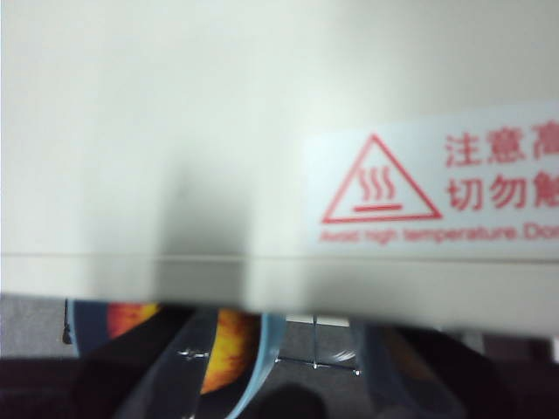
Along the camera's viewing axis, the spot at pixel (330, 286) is 0.073m out.
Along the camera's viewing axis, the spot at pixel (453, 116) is 0.066m out.
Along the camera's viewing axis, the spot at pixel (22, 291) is 0.107m out.
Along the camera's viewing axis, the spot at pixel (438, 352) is 0.083m out.
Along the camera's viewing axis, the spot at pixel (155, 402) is 0.080m out.
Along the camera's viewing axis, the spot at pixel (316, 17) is 0.076m out.
